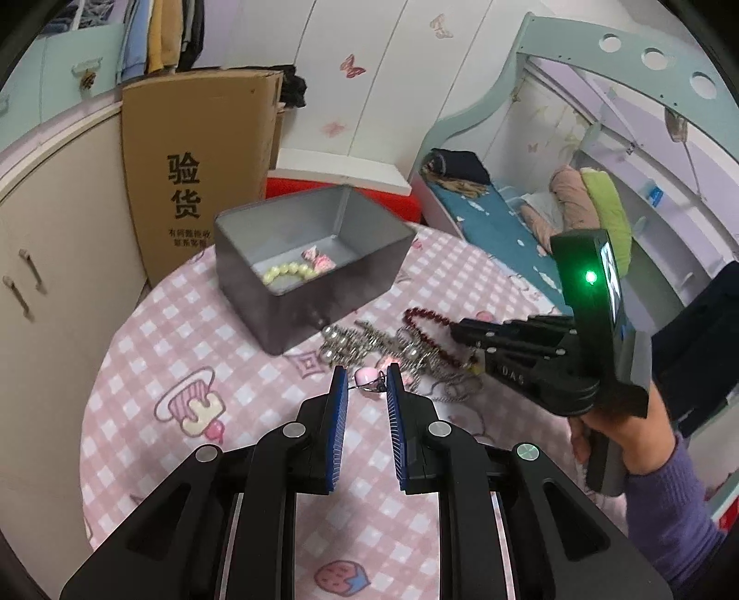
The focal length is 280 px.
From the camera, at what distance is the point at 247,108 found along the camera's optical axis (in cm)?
53.7

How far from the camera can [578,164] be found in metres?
1.43

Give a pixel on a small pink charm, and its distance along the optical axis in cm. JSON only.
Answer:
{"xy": [319, 260], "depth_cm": 27.4}

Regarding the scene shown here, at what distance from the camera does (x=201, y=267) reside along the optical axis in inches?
9.18

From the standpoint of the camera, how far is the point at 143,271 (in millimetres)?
857

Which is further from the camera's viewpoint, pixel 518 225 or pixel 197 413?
pixel 518 225

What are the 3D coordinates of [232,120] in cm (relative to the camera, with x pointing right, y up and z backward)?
(-33.5, 47.6, -55.2)

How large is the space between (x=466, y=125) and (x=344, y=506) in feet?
5.61

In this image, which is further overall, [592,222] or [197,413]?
[592,222]

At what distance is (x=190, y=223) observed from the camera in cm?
75.9

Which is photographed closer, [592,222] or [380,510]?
[380,510]

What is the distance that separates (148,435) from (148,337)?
79mm

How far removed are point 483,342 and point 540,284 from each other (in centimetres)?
101.2

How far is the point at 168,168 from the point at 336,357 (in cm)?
79.1

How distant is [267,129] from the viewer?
2.168 ft

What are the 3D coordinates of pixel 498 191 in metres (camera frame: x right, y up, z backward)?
(0.862, 0.747, -1.588)

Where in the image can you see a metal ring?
[367, 381]

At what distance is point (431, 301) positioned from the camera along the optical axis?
11.35 inches

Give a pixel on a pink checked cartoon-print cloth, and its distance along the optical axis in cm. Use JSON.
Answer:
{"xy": [148, 350], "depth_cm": 16.7}

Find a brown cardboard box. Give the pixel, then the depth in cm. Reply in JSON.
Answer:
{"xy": [199, 156], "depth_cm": 60.5}

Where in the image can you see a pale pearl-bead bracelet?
(287,270)

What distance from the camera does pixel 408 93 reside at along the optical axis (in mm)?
1141
